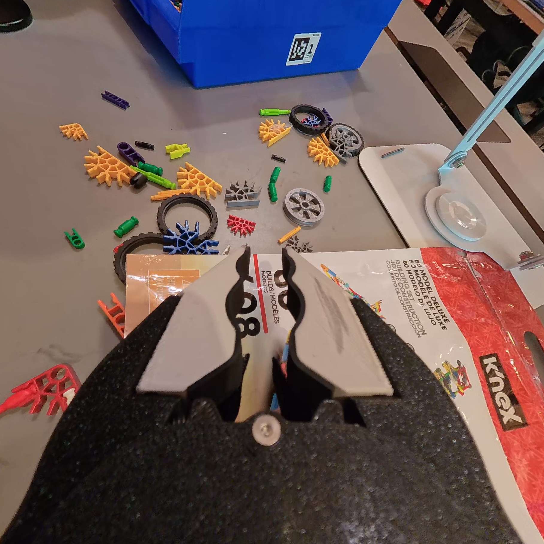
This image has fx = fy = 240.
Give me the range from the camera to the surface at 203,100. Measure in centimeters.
Approximately 25.3 cm.
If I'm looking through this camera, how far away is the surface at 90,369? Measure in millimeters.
Approximately 135 mm.
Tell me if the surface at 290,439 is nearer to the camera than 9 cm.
Yes.
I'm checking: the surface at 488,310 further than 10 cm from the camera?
Yes.
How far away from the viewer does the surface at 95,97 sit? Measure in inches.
Approximately 8.5 in.
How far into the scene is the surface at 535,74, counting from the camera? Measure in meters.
Approximately 1.215 m.
